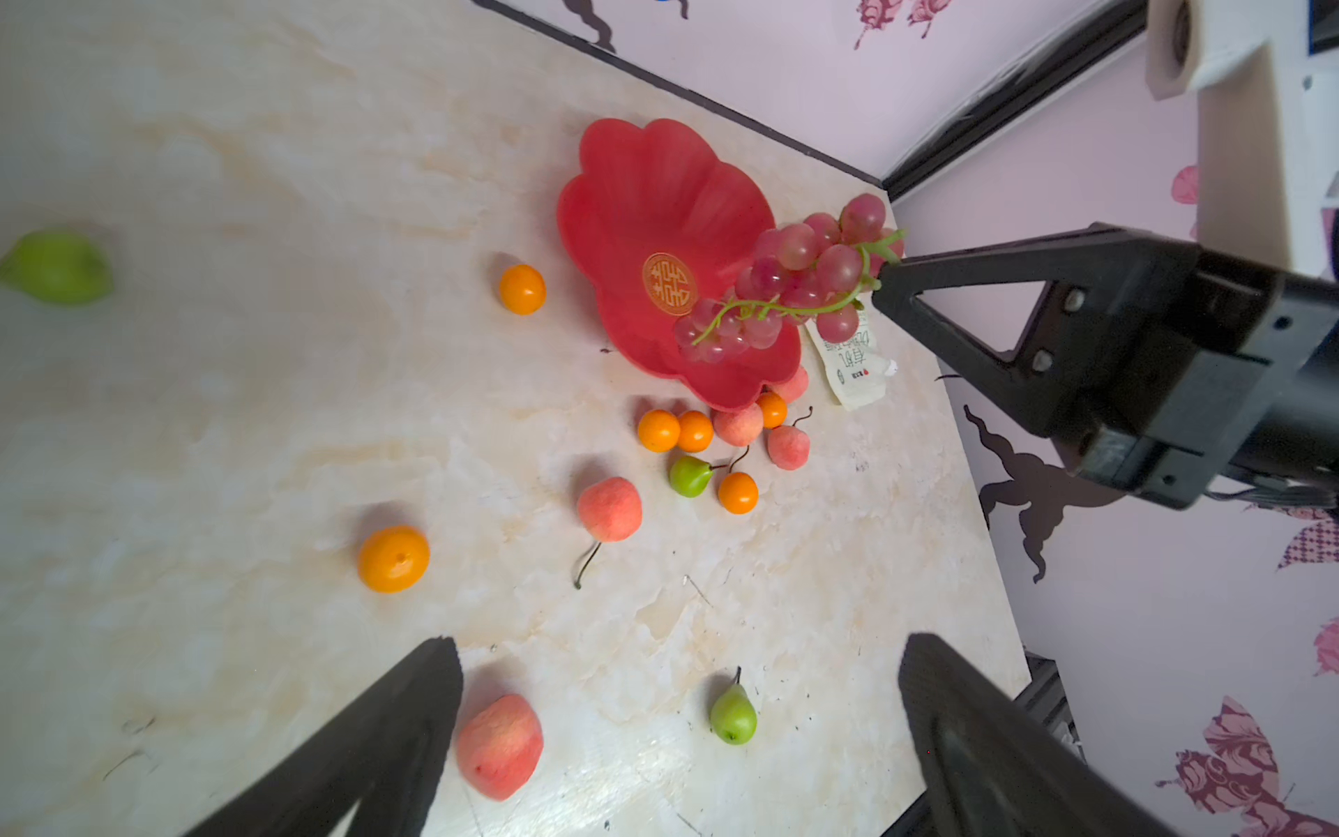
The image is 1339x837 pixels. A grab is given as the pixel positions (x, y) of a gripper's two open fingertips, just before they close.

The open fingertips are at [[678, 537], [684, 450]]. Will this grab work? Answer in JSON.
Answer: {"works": false, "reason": "blocked"}

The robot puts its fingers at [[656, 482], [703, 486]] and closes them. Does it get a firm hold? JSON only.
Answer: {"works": true}

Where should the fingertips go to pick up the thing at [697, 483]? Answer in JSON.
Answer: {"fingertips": [[644, 481], [713, 483]]}

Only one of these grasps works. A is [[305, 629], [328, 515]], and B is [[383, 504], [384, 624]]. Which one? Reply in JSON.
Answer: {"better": "B", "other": "misses"}

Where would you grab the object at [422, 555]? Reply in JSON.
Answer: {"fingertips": [[379, 511], [404, 612]]}

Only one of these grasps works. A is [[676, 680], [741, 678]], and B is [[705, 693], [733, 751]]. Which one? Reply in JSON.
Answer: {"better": "B", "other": "slips"}

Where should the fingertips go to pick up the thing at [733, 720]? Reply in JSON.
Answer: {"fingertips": [[704, 683], [740, 751]]}

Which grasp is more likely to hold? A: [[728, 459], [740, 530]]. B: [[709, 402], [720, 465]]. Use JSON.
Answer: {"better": "A", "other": "misses"}

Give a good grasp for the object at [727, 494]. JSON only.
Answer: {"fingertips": [[722, 462], [736, 528]]}

